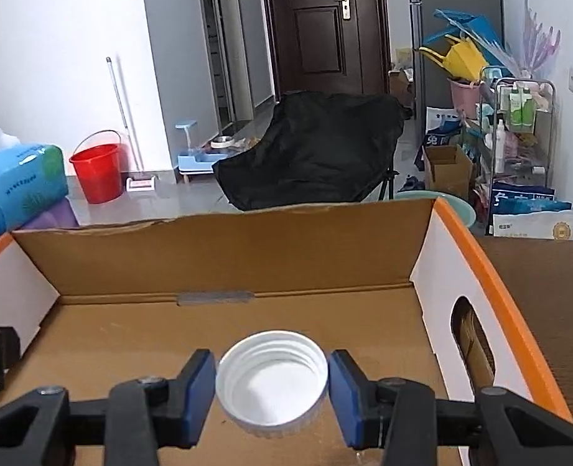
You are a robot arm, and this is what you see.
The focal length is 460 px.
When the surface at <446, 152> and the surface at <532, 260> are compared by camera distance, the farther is the surface at <446, 152>.
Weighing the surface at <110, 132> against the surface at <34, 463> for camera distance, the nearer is the surface at <34, 463>.
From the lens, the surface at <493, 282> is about 207 millimeters away.
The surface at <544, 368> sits 153 millimeters from the camera.
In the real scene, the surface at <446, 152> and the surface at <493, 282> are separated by 2074 millimeters, point to point.
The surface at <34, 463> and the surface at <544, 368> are 168 millimeters apart.
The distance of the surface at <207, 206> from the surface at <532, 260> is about 2209 millimeters.
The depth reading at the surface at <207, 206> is 2457 millimeters.
